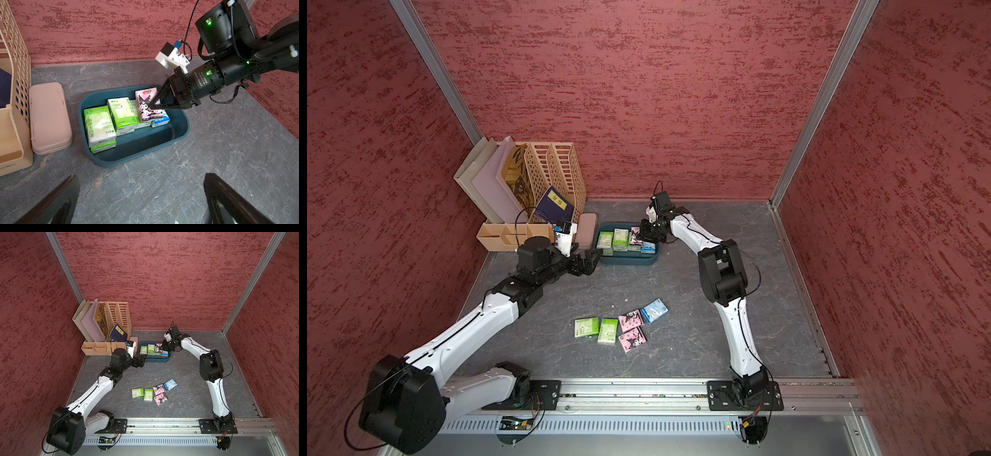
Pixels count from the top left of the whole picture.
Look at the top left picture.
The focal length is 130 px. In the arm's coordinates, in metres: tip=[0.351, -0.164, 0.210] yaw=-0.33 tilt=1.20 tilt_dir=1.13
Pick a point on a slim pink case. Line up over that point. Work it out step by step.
Slim pink case: pixel (49, 117)
Spot straight below the gripper: (114, 209)
Error right in the picture ~ -0.159 m
Error up in the picture ~ 0.142 m
Picture right, in the arm's axes = (cos(yaw), sin(yaw)) = (cos(-0.33), sin(-0.33)) = (0.946, -0.324)
Picture up, in the arm's axes = (-sin(yaw), cos(yaw)) = (0.324, 0.946)
Move = error right * picture right + error up * picture up = -0.159 * (0.946, -0.324) + 0.142 * (0.324, 0.946) = (-0.104, 0.186) m
Goal = tip + move = (0.351, -0.164) + (-0.104, 0.186) = (0.247, 0.022) m
Length of the move = sqrt((-0.104)**2 + 0.186**2) = 0.213 m
Already lined up (within 0.02 m)? 0.213 >= 0.02, so no
